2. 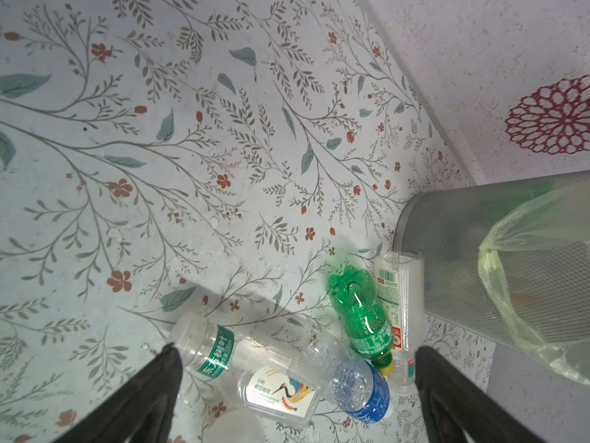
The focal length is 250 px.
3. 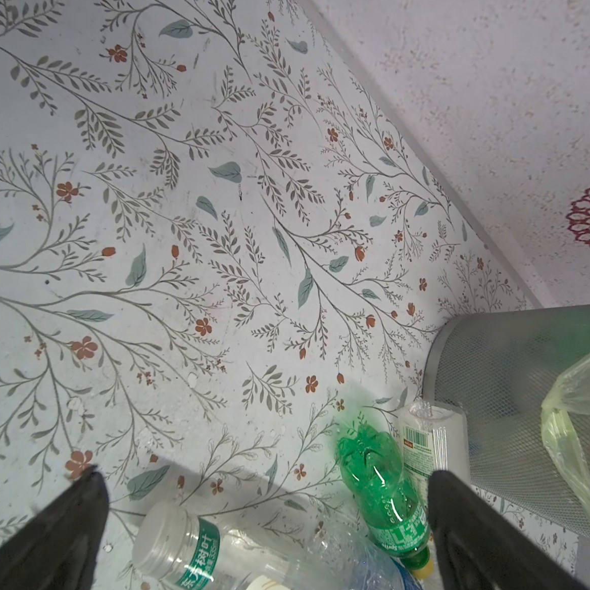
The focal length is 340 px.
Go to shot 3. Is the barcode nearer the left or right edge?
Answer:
right
